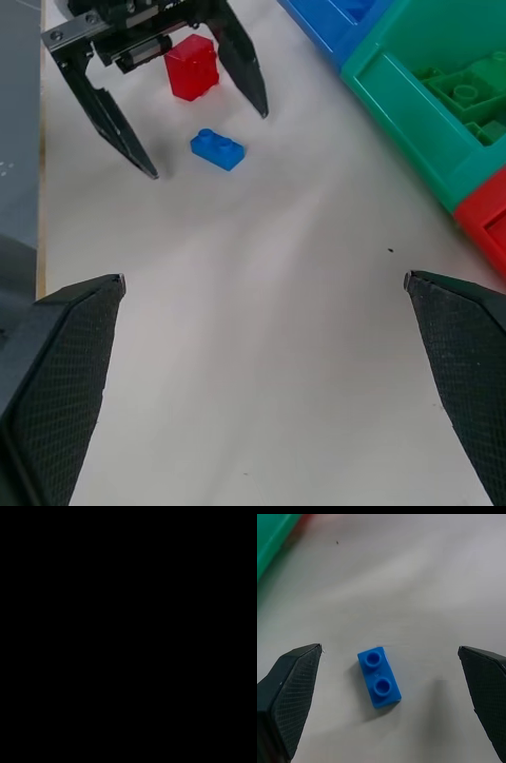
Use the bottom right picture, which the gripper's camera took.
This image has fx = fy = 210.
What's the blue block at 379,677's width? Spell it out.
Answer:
Seventeen millimetres.
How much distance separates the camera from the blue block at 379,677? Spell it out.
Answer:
One hundred twenty-two millimetres.
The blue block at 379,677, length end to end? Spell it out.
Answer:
Thirty-five millimetres.
